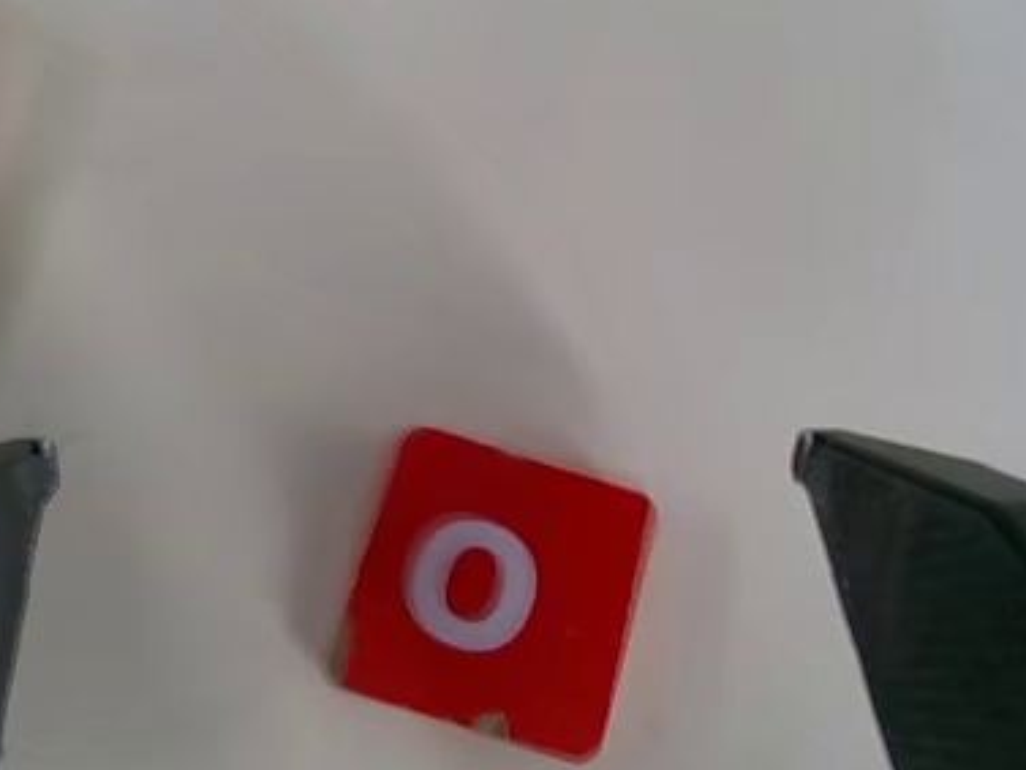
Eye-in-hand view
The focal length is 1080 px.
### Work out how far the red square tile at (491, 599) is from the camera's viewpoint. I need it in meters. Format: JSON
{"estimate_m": 0.116}

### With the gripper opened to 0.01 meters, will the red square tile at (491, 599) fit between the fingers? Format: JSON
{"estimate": false}

